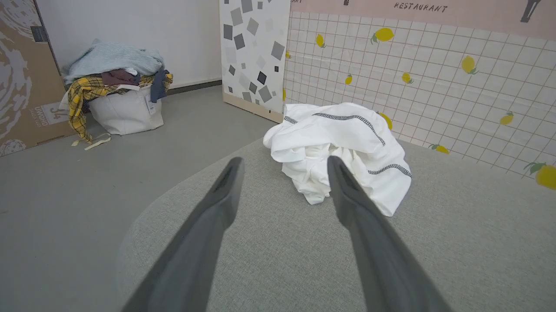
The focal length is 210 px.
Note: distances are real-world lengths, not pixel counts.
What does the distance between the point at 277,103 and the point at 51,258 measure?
115.8 cm

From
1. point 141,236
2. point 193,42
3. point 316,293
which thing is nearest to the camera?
point 316,293

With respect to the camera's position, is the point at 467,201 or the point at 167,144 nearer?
the point at 467,201

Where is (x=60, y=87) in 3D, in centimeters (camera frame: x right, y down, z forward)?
(-109.6, -30.6, 103.6)

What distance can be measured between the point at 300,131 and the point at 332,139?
0.053 metres

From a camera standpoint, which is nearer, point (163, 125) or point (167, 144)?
point (167, 144)

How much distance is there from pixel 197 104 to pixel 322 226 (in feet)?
5.167

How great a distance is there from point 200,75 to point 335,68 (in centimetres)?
127.7

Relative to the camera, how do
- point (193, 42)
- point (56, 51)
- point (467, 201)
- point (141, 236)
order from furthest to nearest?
1. point (193, 42)
2. point (56, 51)
3. point (467, 201)
4. point (141, 236)

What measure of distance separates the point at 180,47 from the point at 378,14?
1.405 metres

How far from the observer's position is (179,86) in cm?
174.7

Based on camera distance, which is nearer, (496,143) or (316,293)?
(316,293)

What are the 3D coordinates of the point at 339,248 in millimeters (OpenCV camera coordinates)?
(70, 112, 234)

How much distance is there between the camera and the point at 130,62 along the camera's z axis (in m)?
1.055

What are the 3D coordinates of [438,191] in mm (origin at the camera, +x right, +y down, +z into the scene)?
(247, 68, 318)

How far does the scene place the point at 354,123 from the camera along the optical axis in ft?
1.081

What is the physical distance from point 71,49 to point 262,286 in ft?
5.409

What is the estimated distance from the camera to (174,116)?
1430mm

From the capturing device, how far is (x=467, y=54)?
2.352 ft

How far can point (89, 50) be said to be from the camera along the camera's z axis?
41.16 inches

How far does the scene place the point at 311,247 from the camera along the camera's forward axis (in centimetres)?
23.6

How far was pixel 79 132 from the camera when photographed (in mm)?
1053

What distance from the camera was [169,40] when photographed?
5.046ft
